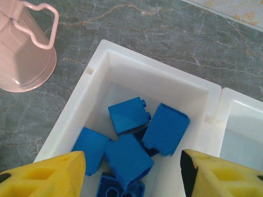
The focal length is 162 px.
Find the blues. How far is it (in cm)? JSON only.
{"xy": [125, 117], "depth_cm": 17.8}
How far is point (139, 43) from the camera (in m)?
0.244
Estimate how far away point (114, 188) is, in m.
0.166
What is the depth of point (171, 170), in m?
0.151
